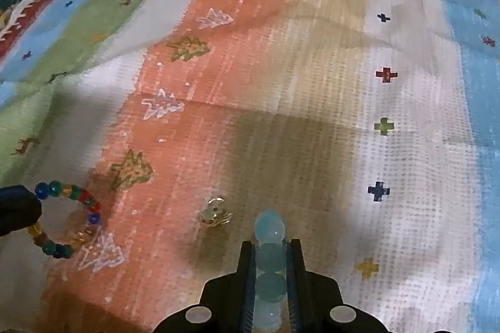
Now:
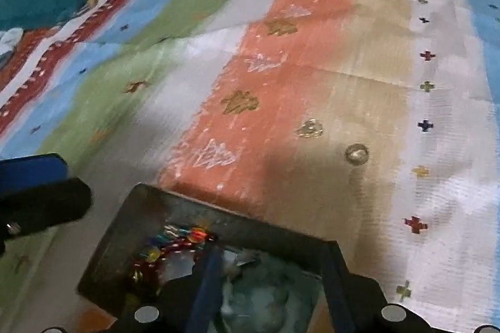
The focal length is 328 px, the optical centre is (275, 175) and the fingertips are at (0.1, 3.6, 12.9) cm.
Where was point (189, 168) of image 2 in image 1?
[75, 271]
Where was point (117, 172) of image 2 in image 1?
[8, 270]
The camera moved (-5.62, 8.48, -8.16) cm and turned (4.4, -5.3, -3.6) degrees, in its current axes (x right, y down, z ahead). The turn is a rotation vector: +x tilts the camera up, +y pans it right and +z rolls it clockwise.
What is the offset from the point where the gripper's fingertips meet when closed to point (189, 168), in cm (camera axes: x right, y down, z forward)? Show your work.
Match in image 1: (75, 271)
Lens distortion: too large to triangulate
Depth by eye ≈ 29.3 cm
Right of the camera ≈ -7.9 cm
Down from the camera ≈ -0.6 cm
Offset = (right, down, depth) - fingertips = (-7.9, -0.6, 29.3) - (0.1, 3.6, 12.9) = (-8.0, -4.2, 16.4) cm
If I closed now, would that point be between the fingertips? no
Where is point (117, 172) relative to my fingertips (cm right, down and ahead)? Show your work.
Match in image 1: (8, 270)
Lens distortion: too large to triangulate
Depth by eye ≈ 29.4 cm
Right of the camera ≈ -15.5 cm
Down from the camera ≈ -0.2 cm
Offset = (right, down, depth) - fingertips = (-15.5, -0.2, 29.4) - (0.1, 3.6, 12.9) = (-15.6, -3.8, 16.5) cm
If I closed now, would that point be between the fingertips? no
